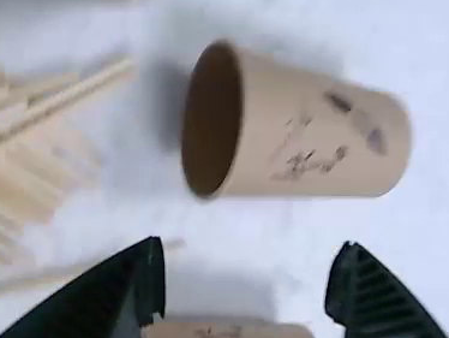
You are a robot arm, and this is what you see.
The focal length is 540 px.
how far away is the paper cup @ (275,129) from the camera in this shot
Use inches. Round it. 8in
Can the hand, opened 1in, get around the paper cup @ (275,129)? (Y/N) N
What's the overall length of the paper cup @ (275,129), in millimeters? 99mm
